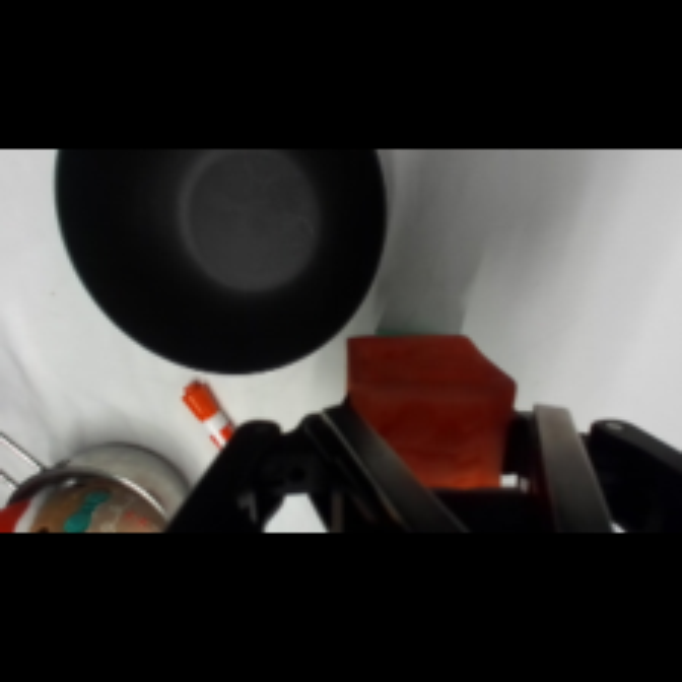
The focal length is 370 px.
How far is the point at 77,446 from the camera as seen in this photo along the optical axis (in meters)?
0.30

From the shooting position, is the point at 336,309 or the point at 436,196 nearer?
the point at 336,309

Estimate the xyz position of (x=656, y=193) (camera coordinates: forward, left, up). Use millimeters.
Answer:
(238, -203, 99)

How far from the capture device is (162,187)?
9.42 inches

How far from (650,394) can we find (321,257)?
0.26 metres

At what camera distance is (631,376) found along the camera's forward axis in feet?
0.89

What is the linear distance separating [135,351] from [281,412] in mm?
119

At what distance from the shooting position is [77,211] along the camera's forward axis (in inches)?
7.88

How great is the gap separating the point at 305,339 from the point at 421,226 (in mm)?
111

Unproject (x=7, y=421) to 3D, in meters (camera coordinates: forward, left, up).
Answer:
(0.298, 0.271, -0.062)

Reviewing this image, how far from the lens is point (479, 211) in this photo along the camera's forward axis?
24.4cm

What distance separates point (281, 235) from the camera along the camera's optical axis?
251mm

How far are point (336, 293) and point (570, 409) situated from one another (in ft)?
0.66

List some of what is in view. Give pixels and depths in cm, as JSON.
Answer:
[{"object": "black bowl", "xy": [220, 251], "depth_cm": 25.4}, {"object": "red cube", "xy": [430, 409], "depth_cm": 11.7}]

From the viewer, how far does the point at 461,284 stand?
0.842 ft

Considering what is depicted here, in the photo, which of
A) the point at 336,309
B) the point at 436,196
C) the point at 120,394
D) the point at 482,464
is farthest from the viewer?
the point at 120,394

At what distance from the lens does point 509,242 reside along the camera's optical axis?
24.8 cm
